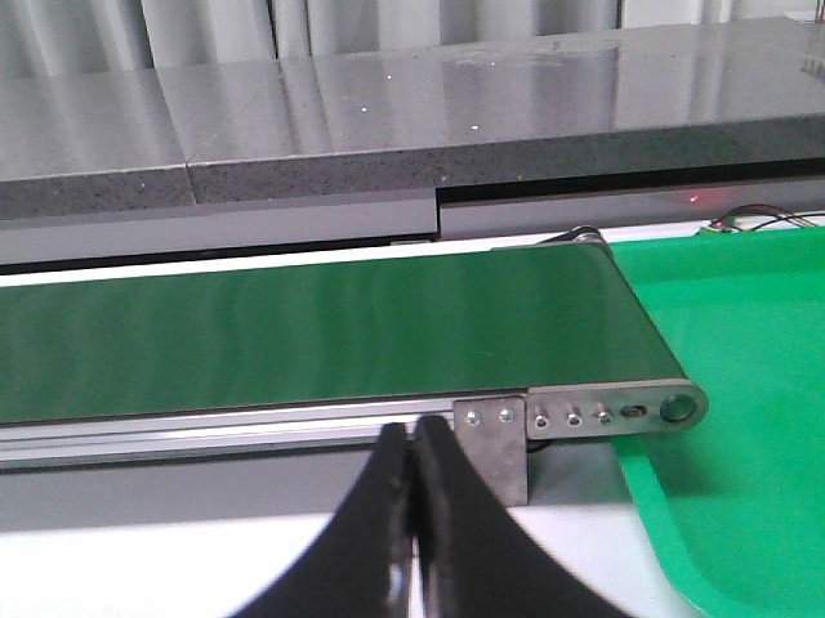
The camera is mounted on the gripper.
Input: how far sideways is the green tray located at [734, 385] from the tool tip
Answer in a sentence.
Output: Measured sideways from the fingers, the position of the green tray located at [734, 385] is 19.2 cm right.
Input: How far does the hand need to go straight ahead to be even with the green tray located at [734, 385]? Answer in a sentence.
Output: The approach-axis offset between the TCP and the green tray located at [734, 385] is 24.6 cm.
